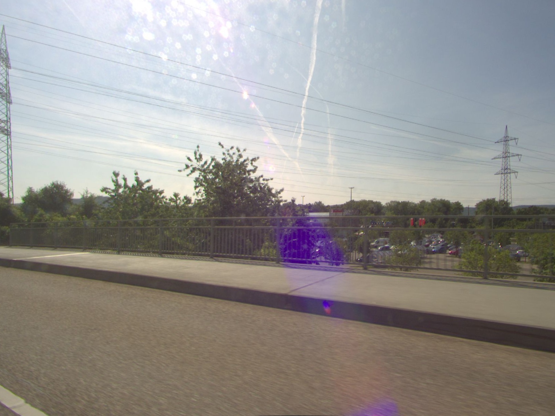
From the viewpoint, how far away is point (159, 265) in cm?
933

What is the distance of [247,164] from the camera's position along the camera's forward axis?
22.2 m

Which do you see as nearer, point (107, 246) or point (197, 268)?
point (197, 268)

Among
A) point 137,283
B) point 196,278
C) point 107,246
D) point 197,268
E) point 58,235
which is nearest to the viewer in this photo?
point 196,278

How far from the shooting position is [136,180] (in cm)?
2097

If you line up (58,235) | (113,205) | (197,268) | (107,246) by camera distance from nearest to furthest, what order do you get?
1. (197,268)
2. (107,246)
3. (58,235)
4. (113,205)

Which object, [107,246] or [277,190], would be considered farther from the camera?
[277,190]

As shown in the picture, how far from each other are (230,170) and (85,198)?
38.8 feet

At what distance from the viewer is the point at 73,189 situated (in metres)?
24.1

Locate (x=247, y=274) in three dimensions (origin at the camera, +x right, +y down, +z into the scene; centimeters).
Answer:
(-69, 142, 759)

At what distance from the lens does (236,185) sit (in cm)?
1840

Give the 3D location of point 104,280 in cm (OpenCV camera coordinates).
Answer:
(-421, 169, 847)

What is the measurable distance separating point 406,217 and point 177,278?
509cm

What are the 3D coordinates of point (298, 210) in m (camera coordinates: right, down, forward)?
(1.27, 0.16, 21.08)

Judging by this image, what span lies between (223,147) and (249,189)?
3.01 m

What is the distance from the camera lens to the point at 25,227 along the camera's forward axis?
22141 millimetres

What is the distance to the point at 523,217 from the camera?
6179mm

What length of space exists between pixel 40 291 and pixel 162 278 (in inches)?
103

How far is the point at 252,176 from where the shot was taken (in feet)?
76.5

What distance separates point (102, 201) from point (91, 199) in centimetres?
77

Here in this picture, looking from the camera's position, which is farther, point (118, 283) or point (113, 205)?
point (113, 205)

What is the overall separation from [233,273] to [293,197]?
13.2 meters

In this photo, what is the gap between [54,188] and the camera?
76.7 ft
